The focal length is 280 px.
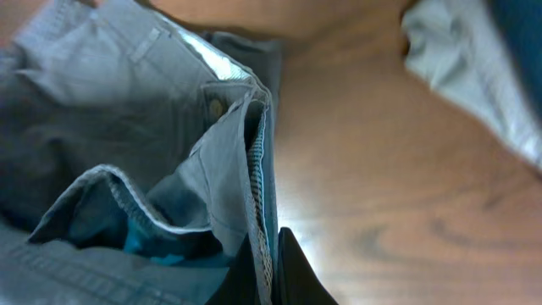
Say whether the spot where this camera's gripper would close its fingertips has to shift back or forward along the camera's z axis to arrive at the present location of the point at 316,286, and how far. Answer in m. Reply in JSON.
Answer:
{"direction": "back", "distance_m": 0.034}

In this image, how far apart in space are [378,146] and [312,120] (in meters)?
0.075

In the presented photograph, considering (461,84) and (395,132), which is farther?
(395,132)

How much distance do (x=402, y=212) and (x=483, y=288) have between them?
0.115 metres

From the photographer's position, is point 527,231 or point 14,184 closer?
point 527,231

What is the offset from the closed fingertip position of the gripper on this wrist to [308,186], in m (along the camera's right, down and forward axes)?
(0.044, 0.004, 0.206)

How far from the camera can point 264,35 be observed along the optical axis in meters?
0.298

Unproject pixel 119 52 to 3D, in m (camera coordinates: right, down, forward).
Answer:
(-0.168, -0.111, 0.308)

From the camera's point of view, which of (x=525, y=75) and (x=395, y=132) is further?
(x=395, y=132)

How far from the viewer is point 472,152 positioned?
0.924ft

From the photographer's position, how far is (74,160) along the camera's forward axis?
30.7cm

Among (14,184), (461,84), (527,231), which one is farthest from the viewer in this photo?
(14,184)

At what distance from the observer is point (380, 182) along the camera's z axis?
0.960 ft

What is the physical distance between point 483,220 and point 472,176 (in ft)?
0.156

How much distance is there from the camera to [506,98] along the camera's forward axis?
0.226 metres

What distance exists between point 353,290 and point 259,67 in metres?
0.264

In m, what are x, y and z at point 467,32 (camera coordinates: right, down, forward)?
(0.171, -0.102, 0.234)

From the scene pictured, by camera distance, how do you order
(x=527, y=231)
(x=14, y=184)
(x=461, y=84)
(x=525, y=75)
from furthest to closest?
(x=14, y=184) > (x=527, y=231) > (x=461, y=84) > (x=525, y=75)

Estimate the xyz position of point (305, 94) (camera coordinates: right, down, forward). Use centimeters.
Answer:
(4.0, -6.1, 29.7)

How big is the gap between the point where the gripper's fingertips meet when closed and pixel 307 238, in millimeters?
222

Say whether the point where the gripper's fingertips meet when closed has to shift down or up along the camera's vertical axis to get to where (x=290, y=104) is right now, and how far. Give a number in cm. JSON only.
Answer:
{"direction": "up", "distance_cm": 8.5}

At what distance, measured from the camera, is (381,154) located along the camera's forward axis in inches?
11.47

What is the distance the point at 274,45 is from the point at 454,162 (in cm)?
22.6

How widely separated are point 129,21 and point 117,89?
0.255ft

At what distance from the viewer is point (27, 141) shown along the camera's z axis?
0.318 meters

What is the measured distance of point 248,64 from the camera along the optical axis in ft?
0.969

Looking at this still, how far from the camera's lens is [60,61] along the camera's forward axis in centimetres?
31.9
